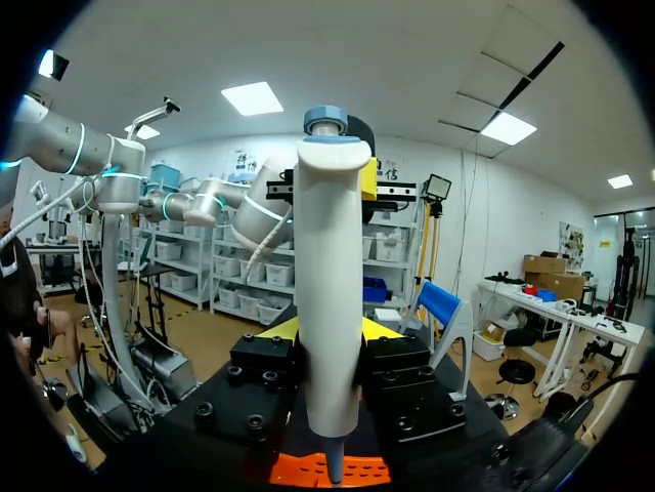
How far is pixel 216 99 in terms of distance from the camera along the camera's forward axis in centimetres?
192.1

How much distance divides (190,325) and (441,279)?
3147 mm

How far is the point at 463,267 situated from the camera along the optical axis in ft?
8.40

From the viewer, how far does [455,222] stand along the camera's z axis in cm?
257.4

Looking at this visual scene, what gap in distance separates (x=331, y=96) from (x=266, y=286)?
7.214 ft

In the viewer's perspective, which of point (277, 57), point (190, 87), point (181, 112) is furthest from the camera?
point (181, 112)

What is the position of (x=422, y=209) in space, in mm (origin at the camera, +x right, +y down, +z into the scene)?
(954, -318, 2137)

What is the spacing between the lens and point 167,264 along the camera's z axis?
2.75 meters

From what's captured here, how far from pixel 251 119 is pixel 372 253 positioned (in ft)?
7.77

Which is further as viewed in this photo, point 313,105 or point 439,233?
point 439,233

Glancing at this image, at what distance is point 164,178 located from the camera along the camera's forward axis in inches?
107.06

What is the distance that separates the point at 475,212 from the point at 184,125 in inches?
178.60

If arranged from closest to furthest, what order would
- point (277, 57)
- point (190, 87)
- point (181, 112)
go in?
point (277, 57) → point (190, 87) → point (181, 112)

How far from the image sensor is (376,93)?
181.2 centimetres

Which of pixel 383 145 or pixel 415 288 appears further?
pixel 383 145

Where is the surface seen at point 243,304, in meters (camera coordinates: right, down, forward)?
(-1.060, 0.777, 2.340)

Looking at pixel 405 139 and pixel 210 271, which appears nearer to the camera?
pixel 210 271

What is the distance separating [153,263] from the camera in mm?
2548

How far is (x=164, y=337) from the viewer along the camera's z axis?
1.28 m

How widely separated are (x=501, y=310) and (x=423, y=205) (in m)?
2.18

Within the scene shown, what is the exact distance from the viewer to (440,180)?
181.8 centimetres

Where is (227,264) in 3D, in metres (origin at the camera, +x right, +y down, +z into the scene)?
(-1.236, 0.299, 2.341)

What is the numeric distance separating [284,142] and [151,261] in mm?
2825
